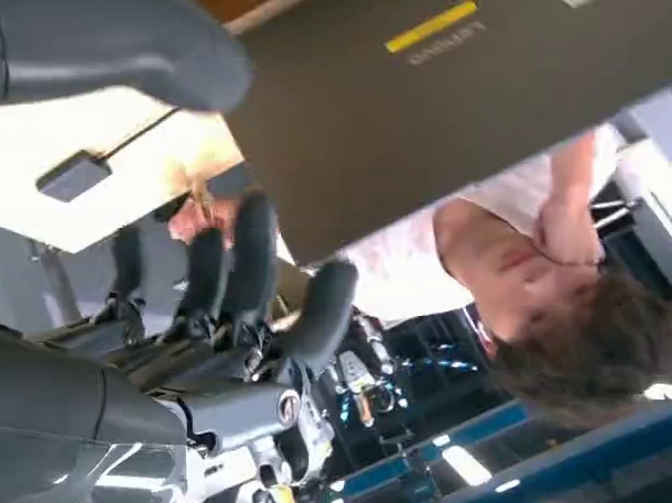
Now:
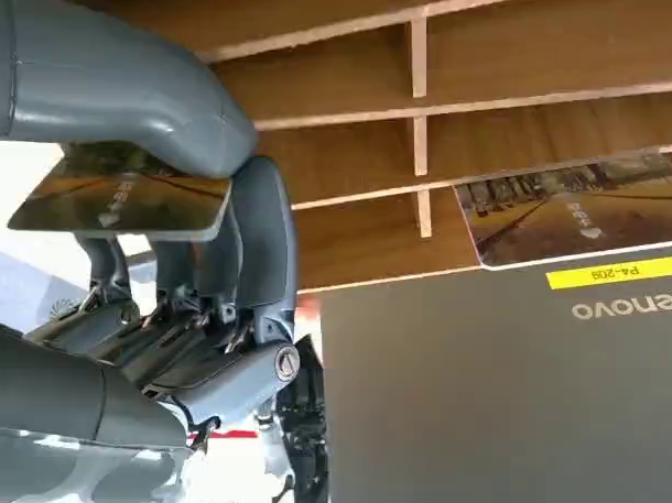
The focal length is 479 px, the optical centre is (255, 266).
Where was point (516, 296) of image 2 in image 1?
[369, 66]
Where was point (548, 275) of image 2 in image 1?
[386, 45]
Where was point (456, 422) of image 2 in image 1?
[355, 158]
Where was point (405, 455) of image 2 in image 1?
[328, 193]
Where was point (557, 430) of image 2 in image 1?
[422, 135]
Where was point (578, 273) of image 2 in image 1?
[406, 35]
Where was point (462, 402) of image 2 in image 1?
[354, 145]
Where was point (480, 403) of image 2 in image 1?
[367, 141]
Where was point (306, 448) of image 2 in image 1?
hidden
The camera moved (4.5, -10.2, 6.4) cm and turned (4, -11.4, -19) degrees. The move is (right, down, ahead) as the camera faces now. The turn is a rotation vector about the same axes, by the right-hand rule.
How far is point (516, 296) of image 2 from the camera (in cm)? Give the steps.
Match in image 1: (369, 66)
Lens distortion: small
Corrected for the turn = (369, 66) rotated by (-4, 11.4, 19) degrees = (529, 155)
Parallax in y = 155 - 296 = -141 px
Pixels from centre = 155 - 266 = -111 px
Depth = (focal length * move down - pixels from centre * move ahead) / parallax = (479 * (-10.2) - (-111) * 6.4) / (-141) = (-4885.8 - (-710.4)) / (-141) = -4175.4 / (-141) = 29.6 cm
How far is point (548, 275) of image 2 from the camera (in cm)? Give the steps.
Match in image 1: (386, 45)
Lens distortion: small
Corrected for the turn = (386, 45) rotated by (-4, 11.4, 19) degrees = (555, 139)
Parallax in y = 139 - 275 = -136 px
Pixels from centre = 139 - 266 = -127 px
Depth = (focal length * move down - pixels from centre * move ahead) / parallax = (479 * (-10.2) - (-127) * 6.4) / (-136) = (-4885.8 - (-812.8)) / (-136) = -4073 / (-136) = 29.9 cm
